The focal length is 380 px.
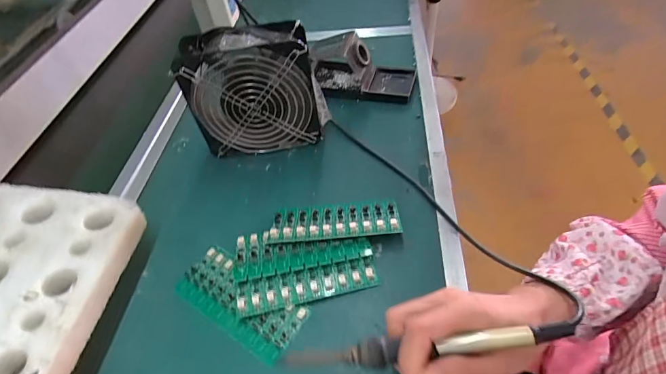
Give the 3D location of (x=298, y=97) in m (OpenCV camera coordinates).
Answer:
(-0.042, -0.107, 0.453)

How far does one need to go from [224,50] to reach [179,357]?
0.306 meters

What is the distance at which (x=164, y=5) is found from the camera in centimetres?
65.5

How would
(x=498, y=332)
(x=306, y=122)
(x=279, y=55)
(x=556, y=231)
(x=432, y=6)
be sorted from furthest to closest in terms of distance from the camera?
(x=556, y=231) → (x=432, y=6) → (x=306, y=122) → (x=279, y=55) → (x=498, y=332)

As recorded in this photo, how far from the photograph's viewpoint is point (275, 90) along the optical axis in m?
0.439

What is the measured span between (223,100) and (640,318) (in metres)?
0.440

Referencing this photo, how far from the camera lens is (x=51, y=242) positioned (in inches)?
14.03

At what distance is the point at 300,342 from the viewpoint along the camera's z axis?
13.57 inches

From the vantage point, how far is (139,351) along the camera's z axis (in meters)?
0.350

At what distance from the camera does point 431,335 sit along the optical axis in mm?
251

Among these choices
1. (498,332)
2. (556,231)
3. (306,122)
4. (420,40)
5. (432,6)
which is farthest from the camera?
(556,231)

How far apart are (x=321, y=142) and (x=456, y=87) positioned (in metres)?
1.557

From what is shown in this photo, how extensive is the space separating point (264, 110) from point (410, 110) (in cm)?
20.8

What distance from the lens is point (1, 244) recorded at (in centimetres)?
35.1

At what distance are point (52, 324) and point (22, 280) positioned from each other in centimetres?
5.8

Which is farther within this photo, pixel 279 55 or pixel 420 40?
pixel 420 40

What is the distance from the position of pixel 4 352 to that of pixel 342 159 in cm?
37.2

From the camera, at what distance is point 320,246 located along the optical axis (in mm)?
389

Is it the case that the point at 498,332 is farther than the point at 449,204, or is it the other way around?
the point at 449,204

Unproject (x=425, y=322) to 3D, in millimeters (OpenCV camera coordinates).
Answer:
(62, 92, 257)

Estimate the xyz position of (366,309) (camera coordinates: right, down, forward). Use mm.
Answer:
(32, 115, 357)

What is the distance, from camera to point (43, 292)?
32.4 cm

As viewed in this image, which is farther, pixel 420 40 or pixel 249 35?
pixel 420 40
